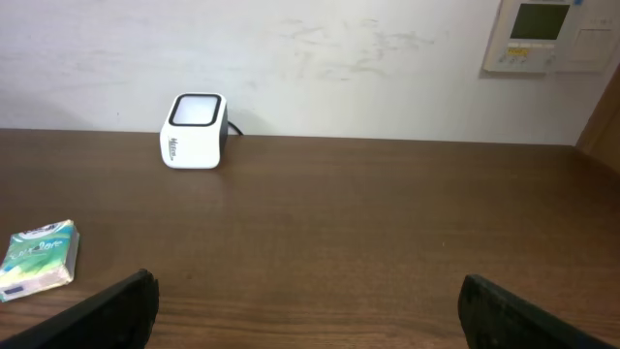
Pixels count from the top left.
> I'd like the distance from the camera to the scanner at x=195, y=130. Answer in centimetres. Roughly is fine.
48 centimetres.
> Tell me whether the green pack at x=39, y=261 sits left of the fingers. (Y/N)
Y.
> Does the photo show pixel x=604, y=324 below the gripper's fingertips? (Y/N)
Y.
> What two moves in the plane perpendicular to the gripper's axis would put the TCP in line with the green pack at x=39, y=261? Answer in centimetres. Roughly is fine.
25 centimetres to the left and 12 centimetres down.
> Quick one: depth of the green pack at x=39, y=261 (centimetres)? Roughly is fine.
29 centimetres.
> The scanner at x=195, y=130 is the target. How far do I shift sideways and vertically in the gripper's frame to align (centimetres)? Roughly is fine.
17 centimetres to the left and 7 centimetres down.
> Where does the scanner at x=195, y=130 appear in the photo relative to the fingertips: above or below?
Above.
